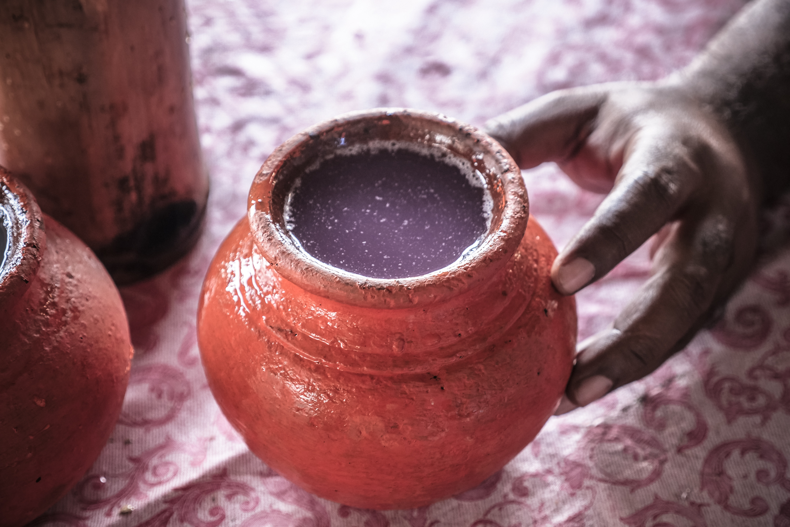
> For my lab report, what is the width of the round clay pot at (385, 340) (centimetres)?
Around 12.8 centimetres.
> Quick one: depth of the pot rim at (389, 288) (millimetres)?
Around 337 millimetres.
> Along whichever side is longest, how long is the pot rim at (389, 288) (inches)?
Around 3.7 inches.
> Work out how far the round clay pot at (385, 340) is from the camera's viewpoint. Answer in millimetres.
Around 350 millimetres.
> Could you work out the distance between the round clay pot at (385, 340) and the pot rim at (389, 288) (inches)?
Around 0.9 inches.
